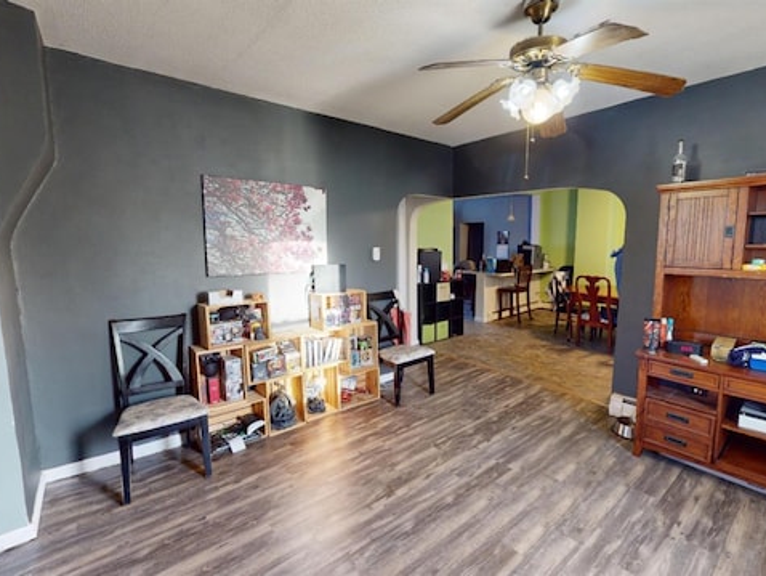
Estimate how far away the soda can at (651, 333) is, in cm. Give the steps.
Opposite edges: (653, 318), (651, 352)
Physical size ≈ 24.7 cm
Size in the image = √((653 − 651)² + (352 − 318)²) = 34 px
Focal length ≈ 380 px
Depth = focal length × physical size ÷ size in the image = 380 × 24.7 ÷ 34 = 276.1 cm
